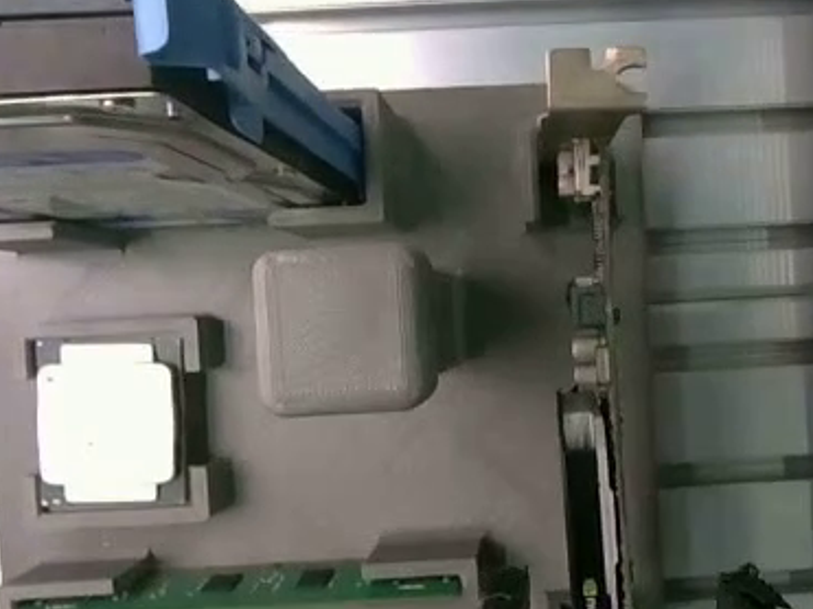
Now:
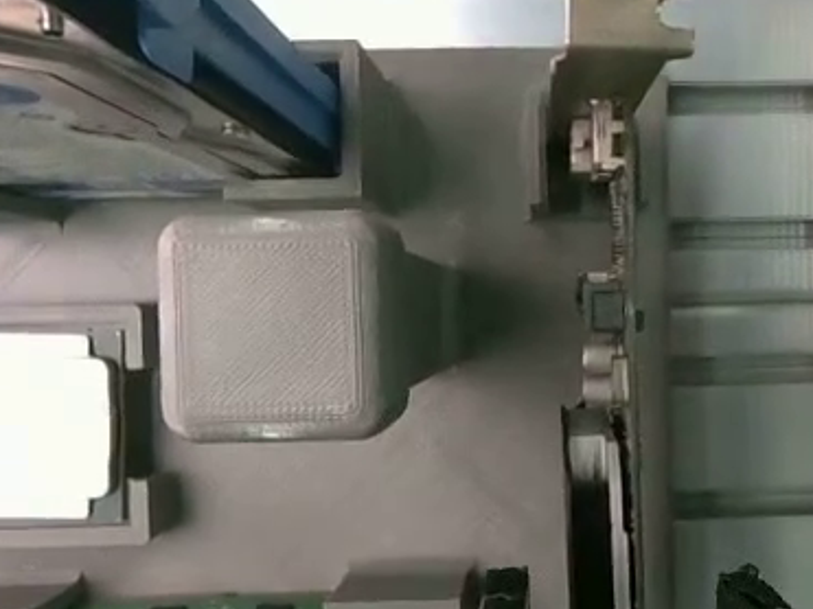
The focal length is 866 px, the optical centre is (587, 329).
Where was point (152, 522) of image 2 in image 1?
[211, 503]
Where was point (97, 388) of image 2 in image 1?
[161, 389]
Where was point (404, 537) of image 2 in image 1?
[426, 510]
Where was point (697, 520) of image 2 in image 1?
[679, 488]
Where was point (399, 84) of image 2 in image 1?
[410, 119]
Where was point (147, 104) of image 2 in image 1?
[224, 158]
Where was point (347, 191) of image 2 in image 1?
[372, 217]
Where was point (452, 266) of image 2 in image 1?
[459, 274]
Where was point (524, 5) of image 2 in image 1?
[516, 47]
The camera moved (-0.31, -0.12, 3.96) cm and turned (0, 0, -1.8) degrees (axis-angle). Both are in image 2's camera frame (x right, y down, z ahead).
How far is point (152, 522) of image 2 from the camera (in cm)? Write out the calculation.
Match in image 1: (211, 503)
Lens distortion: small
Corrected for the turn = (211, 503) rotated by (0, 0, 1.8) degrees = (206, 491)
Parallax in x = 206 − 152 = 54 px
Pixels from centre = 206 − 587 = -381 px
Depth = (focal length × move right − pixels from centre × move ahead) ÷ parallax = (866 × (-0.31) − (-381) × 3.96) ÷ 54 = (-268.46 − (-1508.76)) ÷ 54 = 1240.3 ÷ 54 = 23.0 cm
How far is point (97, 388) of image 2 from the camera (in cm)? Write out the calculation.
Match in image 1: (161, 389)
Lens distortion: small
Corrected for the turn = (161, 389) rotated by (0, 0, 1.8) degrees = (159, 376)
Parallax in x = 159 − 97 = 62 px
Pixels from centre = 159 − 587 = -428 px
Depth = (focal length × move right − pixels from centre × move ahead) ÷ parallax = (866 × (-0.31) − (-428) × 3.96) ÷ 62 = (-268.46 − (-1694.88)) ÷ 62 = 1426.42 ÷ 62 = 23.0 cm
